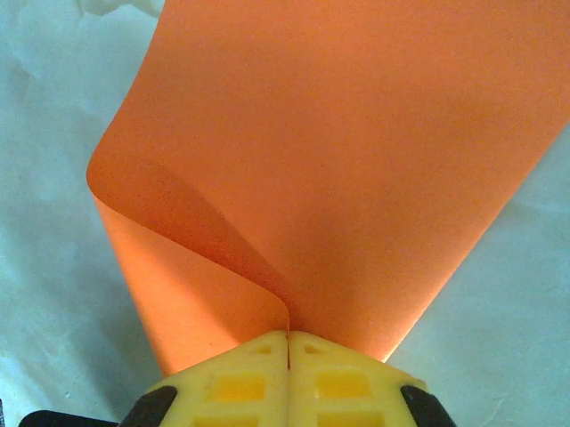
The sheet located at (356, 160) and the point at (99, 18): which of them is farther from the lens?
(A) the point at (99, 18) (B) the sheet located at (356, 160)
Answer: A
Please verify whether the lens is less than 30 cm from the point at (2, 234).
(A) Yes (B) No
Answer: A
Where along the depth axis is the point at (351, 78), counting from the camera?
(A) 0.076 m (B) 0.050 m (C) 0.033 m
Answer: A
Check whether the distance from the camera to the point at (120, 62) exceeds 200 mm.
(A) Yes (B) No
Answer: B
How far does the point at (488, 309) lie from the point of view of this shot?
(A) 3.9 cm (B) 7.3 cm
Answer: B
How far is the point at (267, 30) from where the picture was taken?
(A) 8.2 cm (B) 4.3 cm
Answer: A
